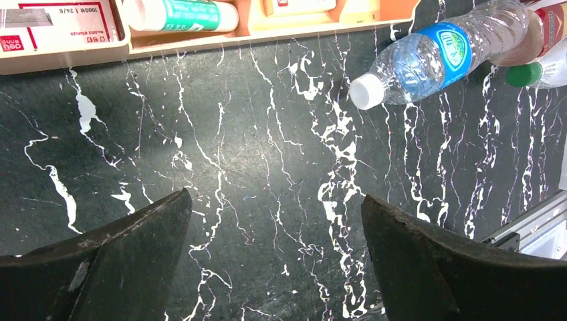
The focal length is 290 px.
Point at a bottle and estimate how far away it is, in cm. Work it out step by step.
Pixel: (434, 56)
Edge pixels: (425, 28), (453, 81)
Size in pixels = sqrt((453 - 425)^2 + (81 - 28)^2) = 60 px
True size: about 5.9 cm
Depth = focal length * true size / size in pixels = 290 * 5.9 / 60 = 28.5 cm
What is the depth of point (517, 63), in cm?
35.1
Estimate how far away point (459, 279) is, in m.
0.07
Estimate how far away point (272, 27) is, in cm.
22.3
